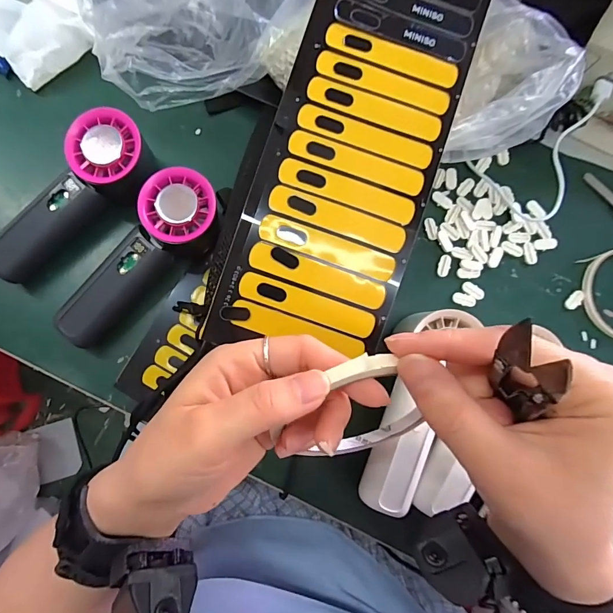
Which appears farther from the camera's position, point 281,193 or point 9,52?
point 9,52

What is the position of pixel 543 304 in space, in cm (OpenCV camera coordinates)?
(20.3, -0.2, 37.0)

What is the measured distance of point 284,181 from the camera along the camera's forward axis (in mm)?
247

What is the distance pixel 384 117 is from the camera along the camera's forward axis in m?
0.266

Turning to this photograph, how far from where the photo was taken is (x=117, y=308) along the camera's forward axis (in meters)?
0.276

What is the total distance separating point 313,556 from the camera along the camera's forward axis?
328mm

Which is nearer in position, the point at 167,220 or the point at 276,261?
the point at 276,261

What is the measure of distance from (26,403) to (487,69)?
1.057 meters

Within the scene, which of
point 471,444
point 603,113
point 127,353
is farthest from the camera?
point 603,113

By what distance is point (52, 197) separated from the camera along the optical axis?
269mm

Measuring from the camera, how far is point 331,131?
0.257 m

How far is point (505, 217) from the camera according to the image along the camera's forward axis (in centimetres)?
37.4

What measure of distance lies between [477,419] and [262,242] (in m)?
0.155

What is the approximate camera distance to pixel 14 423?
823 mm

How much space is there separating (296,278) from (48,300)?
0.219m

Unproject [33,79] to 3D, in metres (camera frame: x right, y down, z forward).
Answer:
(-0.242, -0.200, 0.304)

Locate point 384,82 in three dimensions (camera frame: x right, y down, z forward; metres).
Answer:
(0.049, -0.150, 0.267)

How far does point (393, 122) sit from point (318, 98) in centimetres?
5.2

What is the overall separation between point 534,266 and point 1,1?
52.6 cm

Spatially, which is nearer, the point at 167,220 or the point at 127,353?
the point at 167,220

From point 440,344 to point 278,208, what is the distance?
13.8cm

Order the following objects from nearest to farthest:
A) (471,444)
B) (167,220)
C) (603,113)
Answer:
1. (471,444)
2. (167,220)
3. (603,113)

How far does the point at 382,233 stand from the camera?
10.21 inches
